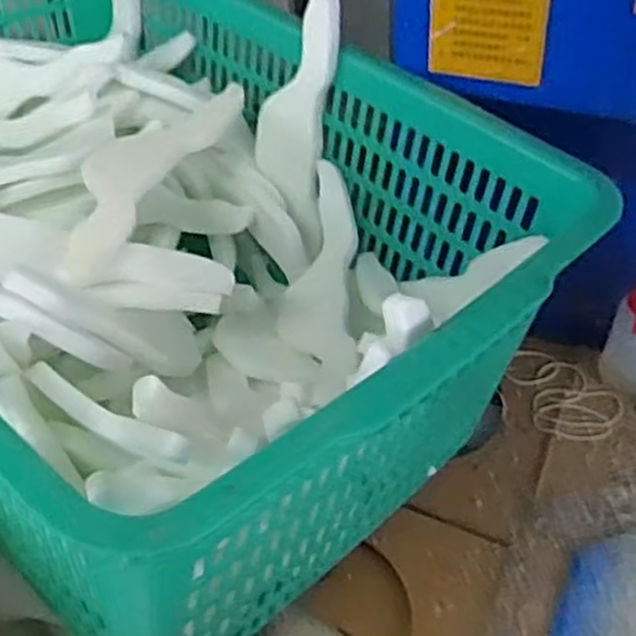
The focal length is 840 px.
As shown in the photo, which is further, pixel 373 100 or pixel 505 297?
pixel 373 100

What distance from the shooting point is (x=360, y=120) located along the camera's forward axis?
0.649m

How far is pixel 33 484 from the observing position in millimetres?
320

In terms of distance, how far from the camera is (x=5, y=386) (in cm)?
44.1

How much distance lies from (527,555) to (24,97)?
555 millimetres

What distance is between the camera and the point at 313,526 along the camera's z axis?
0.467m

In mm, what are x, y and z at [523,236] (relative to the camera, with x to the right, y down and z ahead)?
(140, -56, 583)

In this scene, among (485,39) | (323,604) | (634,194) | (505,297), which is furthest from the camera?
(634,194)

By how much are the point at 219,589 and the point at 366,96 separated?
379mm

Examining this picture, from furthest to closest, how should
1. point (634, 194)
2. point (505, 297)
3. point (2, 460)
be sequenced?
point (634, 194)
point (505, 297)
point (2, 460)

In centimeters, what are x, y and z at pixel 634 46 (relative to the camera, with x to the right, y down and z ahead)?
(19.9, -17.1, 54.3)

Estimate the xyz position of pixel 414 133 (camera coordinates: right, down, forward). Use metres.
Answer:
(0.069, -0.134, 0.618)

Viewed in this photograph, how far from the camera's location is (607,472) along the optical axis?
2.381 feet

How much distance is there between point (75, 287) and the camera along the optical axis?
51.8cm

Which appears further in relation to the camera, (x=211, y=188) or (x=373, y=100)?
(x=211, y=188)

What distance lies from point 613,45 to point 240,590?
407 millimetres

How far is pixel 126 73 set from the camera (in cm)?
69.7

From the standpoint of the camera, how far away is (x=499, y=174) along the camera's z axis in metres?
0.577

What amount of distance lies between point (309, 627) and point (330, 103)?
406 mm

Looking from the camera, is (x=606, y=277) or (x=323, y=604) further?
(x=606, y=277)

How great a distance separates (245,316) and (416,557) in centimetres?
23.7

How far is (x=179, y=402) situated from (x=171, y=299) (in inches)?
6.07

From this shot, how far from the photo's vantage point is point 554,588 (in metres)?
0.646
